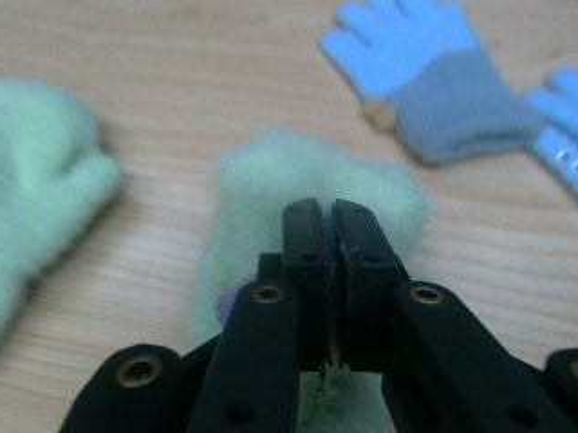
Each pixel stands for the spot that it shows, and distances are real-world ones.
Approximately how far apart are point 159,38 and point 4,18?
9.7 centimetres

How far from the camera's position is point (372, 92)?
18.9 cm

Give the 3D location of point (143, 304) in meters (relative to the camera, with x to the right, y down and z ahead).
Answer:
(-0.051, 0.031, 0.138)

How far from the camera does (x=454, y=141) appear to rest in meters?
0.159

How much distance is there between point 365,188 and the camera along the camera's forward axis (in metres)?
0.107

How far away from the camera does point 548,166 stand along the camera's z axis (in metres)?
0.174

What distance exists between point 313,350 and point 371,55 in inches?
6.92

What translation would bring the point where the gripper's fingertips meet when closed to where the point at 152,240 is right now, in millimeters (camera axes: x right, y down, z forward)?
(-60, 3, 39)

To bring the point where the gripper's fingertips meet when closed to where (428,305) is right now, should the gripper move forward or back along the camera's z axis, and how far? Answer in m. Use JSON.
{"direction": "back", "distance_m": 0.051}

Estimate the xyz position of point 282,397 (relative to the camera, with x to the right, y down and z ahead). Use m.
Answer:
(-0.001, 0.021, 0.046)

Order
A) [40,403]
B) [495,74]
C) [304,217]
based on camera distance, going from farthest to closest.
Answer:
[495,74] > [40,403] > [304,217]

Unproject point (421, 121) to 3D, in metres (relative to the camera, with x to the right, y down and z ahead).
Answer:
(0.057, -0.040, 0.168)

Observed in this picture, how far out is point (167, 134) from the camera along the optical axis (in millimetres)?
181

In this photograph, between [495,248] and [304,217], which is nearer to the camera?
[304,217]

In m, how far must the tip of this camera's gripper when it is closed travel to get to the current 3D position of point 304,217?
0.030

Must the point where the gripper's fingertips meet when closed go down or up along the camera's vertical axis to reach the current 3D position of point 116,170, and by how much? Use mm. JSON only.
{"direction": "up", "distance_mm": 24}

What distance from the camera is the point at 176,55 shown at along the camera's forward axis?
212 mm

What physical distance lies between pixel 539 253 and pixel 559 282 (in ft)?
0.041

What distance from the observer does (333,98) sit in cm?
19.6

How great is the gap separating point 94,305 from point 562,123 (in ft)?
0.690

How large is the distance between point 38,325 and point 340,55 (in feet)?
0.600

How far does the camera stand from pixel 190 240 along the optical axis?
0.497 feet

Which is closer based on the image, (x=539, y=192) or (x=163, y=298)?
(x=163, y=298)

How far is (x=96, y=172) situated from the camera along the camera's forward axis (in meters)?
0.145

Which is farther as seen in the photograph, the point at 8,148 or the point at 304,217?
the point at 8,148

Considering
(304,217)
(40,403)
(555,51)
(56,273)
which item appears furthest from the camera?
(555,51)

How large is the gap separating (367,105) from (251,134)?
0.184ft
